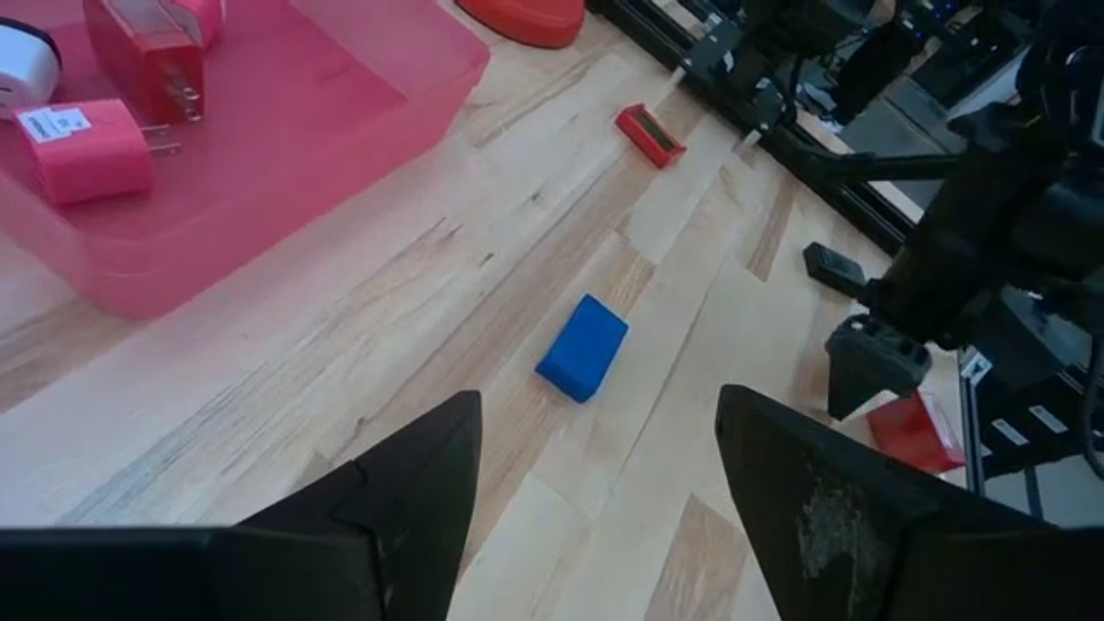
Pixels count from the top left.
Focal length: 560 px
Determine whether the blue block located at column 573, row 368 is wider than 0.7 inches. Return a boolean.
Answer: true
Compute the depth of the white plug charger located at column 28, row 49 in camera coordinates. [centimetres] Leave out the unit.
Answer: 25.1
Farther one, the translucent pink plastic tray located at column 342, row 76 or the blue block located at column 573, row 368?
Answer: translucent pink plastic tray
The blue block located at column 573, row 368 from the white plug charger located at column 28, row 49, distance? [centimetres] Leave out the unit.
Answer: 29.9
